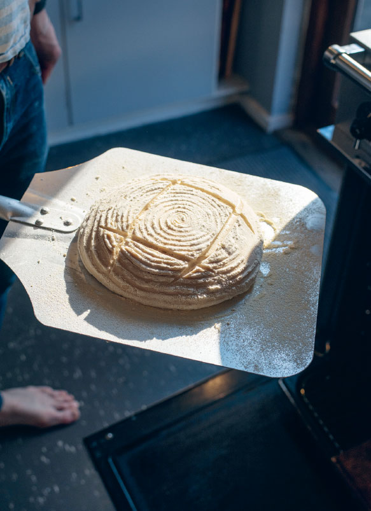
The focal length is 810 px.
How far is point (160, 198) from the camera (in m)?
1.079
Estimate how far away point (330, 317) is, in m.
1.261
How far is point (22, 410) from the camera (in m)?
1.370
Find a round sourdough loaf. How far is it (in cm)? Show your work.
Position in the image: (172, 242)
Opposite edges: (78, 237), (261, 248)
Apparent size = √((261 - 78)² + (248 - 237)²) = 183 px
True size ≈ 23.5 cm
Distance from the camera = focal length × true size / apparent size = 810 × 23.5 / 183 = 104.0 cm
